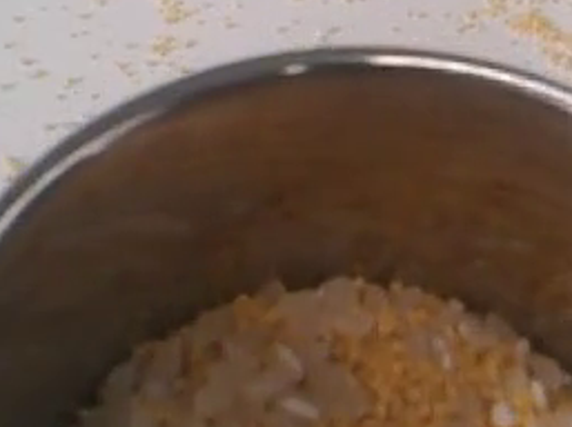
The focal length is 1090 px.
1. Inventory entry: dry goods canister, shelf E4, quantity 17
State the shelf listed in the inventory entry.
E4
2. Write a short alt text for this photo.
A close-up of a shiny metal container holding white and yellow grains, with yellow bits scattered on the pale surface behind it.
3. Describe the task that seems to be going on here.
Someone or something seems to be putting grains into a metal container, with some spilled around it.
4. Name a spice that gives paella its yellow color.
Saffron
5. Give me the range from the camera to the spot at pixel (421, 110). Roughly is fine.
The camera is 0.12 meters from the spot at pixel (421, 110).
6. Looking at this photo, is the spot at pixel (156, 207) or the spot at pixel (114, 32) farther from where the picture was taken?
the spot at pixel (114, 32)
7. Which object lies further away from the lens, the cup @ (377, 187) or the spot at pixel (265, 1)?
The more distant is the spot at pixel (265, 1).
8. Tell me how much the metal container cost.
Can't tell from the photo.
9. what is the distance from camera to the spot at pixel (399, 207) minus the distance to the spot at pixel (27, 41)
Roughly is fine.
Close to -0.09 meters.
